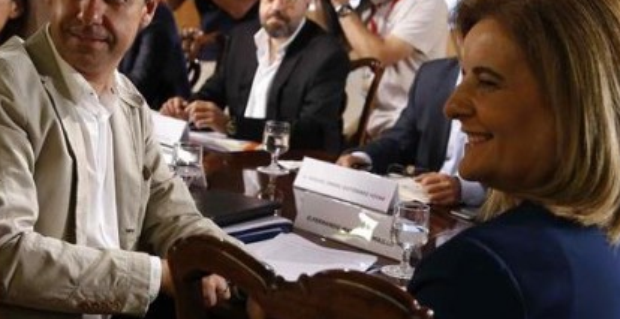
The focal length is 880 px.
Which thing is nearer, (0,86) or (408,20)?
(0,86)

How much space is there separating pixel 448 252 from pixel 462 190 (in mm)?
1370

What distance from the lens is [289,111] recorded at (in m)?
3.29

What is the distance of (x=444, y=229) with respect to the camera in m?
1.96

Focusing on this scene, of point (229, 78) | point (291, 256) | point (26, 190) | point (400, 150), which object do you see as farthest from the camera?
point (229, 78)

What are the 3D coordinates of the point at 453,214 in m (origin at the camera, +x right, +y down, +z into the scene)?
(0.35, 0.13, 2.12)

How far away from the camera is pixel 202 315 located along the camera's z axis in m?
0.93

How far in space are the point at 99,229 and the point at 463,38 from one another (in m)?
0.77

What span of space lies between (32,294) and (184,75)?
2.29 metres

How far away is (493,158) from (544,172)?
0.06 meters

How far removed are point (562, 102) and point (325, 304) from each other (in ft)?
1.27

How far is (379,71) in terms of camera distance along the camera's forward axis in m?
3.58

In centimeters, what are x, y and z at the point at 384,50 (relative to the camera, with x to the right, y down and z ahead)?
(34, -50, 399)

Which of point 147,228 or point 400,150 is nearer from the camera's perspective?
point 147,228

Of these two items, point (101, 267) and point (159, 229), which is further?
point (159, 229)

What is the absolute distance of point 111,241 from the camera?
159 centimetres

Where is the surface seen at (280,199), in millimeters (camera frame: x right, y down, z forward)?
(-67, 94, 2071)

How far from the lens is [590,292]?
883mm

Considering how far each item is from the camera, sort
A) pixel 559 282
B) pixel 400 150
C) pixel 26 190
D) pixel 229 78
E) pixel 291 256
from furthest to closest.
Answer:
pixel 229 78 > pixel 400 150 > pixel 291 256 > pixel 26 190 > pixel 559 282

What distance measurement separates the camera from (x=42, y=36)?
1.54 metres

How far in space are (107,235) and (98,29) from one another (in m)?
0.36

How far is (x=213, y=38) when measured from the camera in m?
4.31

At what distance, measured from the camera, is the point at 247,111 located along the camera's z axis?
138 inches
